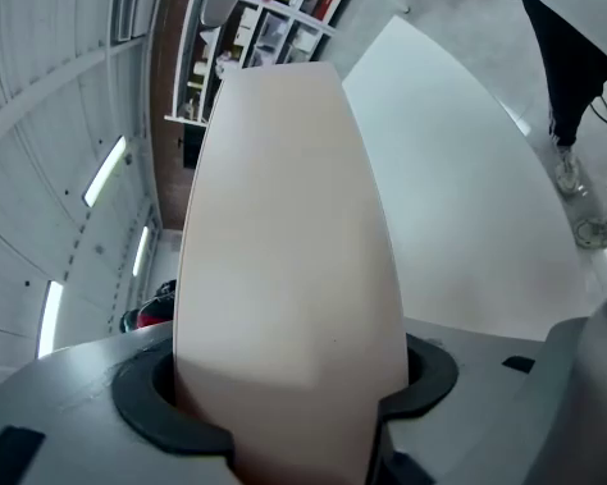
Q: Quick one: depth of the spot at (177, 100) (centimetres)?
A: 221.6
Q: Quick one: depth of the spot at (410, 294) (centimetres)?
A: 26.5
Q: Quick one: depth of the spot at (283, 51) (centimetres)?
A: 186.1
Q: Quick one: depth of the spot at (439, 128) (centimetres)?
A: 21.4
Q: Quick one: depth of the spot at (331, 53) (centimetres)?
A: 191.4
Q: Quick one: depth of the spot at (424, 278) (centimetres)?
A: 24.7
